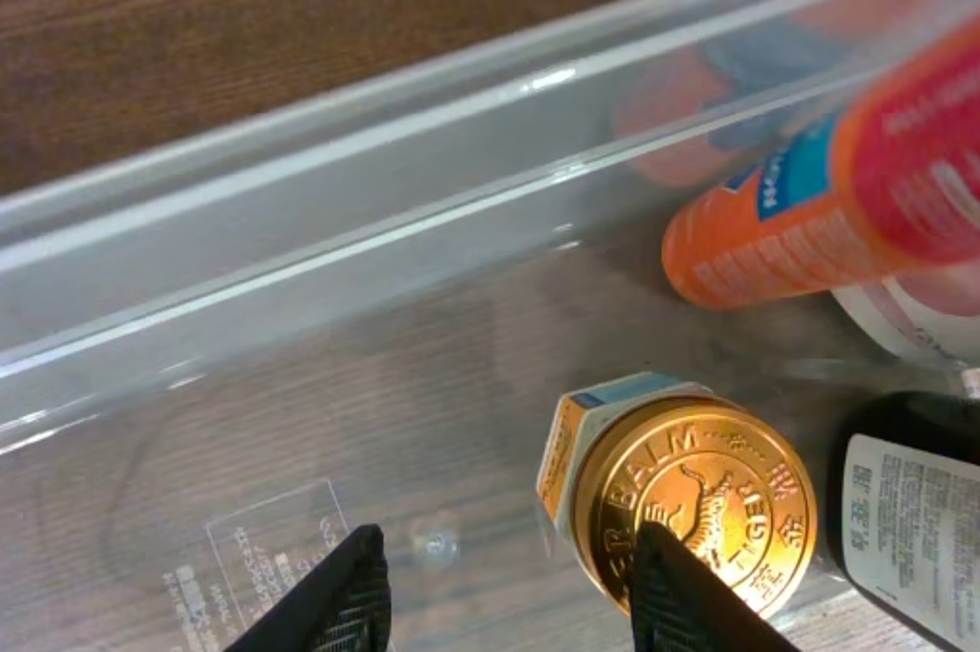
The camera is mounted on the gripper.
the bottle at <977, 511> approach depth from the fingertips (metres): 0.02
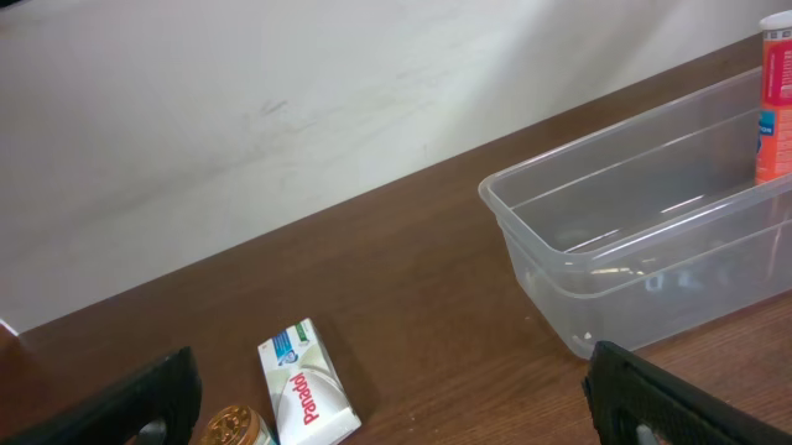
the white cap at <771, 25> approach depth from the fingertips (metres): 0.26
